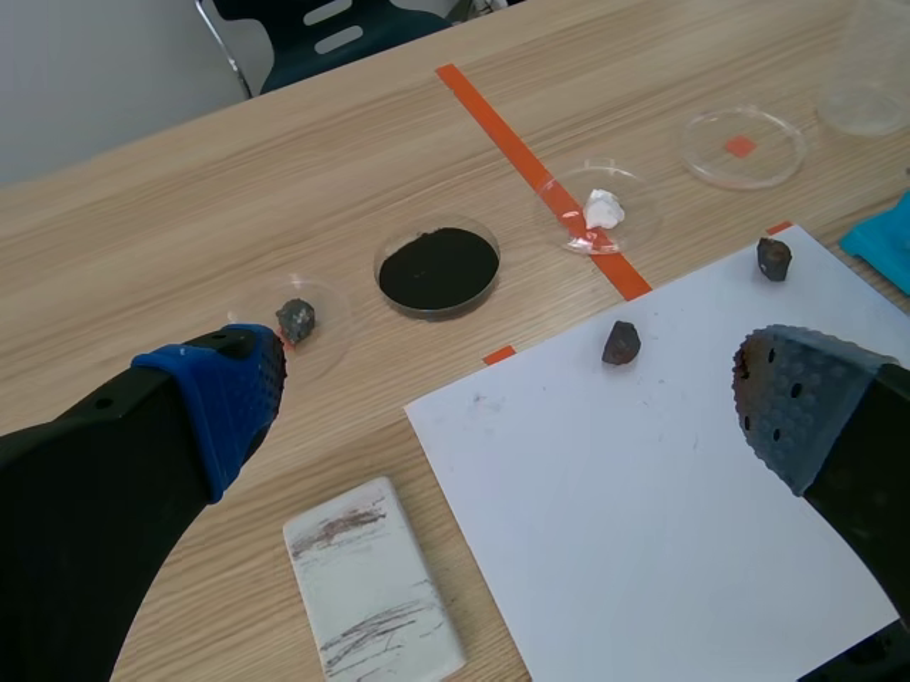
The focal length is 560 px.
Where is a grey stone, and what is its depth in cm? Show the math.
Pixel: (297, 318)
Endpoints: (291, 299), (303, 341)
Size in the image = √((303 − 291)² + (341 − 299)²) = 44 px
Physical size ≈ 2.9 cm
Depth = focal length × physical size ÷ size in the image = 560 × 2.9 ÷ 44 = 36.9 cm
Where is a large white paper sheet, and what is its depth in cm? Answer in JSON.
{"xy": [668, 512], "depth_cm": 28.8}
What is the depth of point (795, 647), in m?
0.249
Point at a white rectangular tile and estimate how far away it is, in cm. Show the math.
Pixel: (371, 597)
Endpoints: (308, 622), (427, 571)
Size in the image = √((427 − 308)² + (622 − 571)²) = 129 px
Physical size ≈ 6.1 cm
Depth = focal length × physical size ÷ size in the image = 560 × 6.1 ÷ 129 = 26.5 cm
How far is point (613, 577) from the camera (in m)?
0.273
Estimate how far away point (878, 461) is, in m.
0.076
